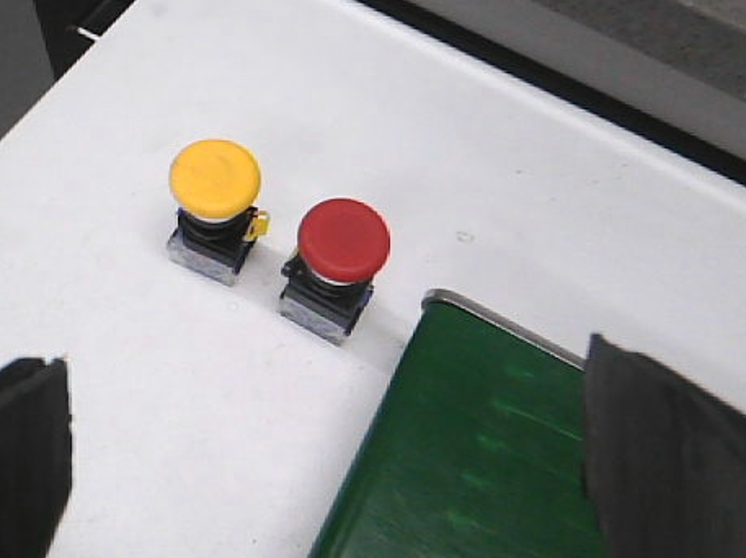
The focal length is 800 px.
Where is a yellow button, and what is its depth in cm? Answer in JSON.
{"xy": [214, 177], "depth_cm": 33.2}
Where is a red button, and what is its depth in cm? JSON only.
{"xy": [345, 240], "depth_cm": 32.4}
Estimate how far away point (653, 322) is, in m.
0.408
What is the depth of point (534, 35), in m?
0.456
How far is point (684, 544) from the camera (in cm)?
9.0
